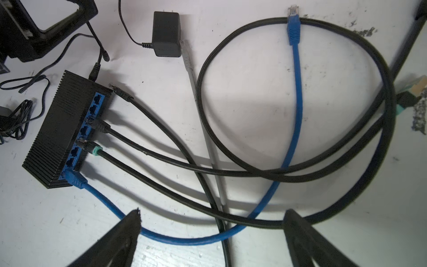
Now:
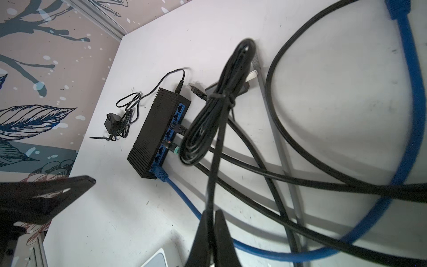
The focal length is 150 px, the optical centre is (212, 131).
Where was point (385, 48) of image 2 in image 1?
[282, 67]
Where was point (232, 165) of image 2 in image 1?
[167, 164]
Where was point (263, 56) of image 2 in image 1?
[195, 58]
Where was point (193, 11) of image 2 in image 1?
out of view
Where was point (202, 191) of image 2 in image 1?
[137, 196]
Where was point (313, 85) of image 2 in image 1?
[236, 90]
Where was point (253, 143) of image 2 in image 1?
[184, 143]
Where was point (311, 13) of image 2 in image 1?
[236, 25]
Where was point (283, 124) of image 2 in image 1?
[212, 124]
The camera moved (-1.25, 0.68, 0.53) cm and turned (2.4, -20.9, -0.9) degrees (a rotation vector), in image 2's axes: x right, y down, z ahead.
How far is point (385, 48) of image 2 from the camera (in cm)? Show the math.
Match in image 1: (282, 67)
Lens distortion: small, but non-square pixels can throw off triangulation
Depth by eye: about 13.6 cm
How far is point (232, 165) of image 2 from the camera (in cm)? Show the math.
Match in image 1: (167, 164)
Lens distortion: small
With the camera's turn undone = (167, 164) rotated by (-2.4, 20.9, 0.9) degrees = (222, 169)
Parallax in x = 222 - 232 = -10 px
Pixels from centre = 222 - 212 = 10 px
Depth = (focal length * move right - pixels from centre * move ahead) / parallax = (150 * (-1.25) - 10 * 0.53) / (-10) = (-187.5 - 5.3) / (-10) = -192.8 / (-10) = 19.3 cm
